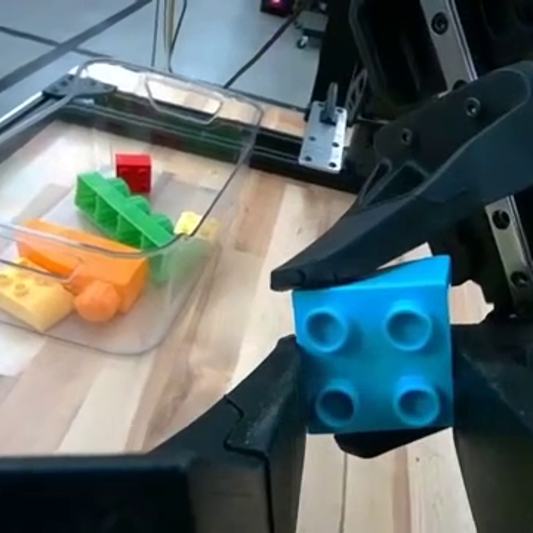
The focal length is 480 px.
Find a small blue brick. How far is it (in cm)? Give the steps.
Location: (378, 344)
Endpoints: (370, 278), (376, 432)
Size in the image = √((376 - 370)² + (432 - 278)²) = 154 px
True size ≈ 3.1 cm
Depth = focal length × true size / size in the image = 480 × 3.1 / 154 = 9.7 cm
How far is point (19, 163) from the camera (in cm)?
45.7
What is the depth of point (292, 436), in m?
0.08
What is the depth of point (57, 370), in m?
0.32
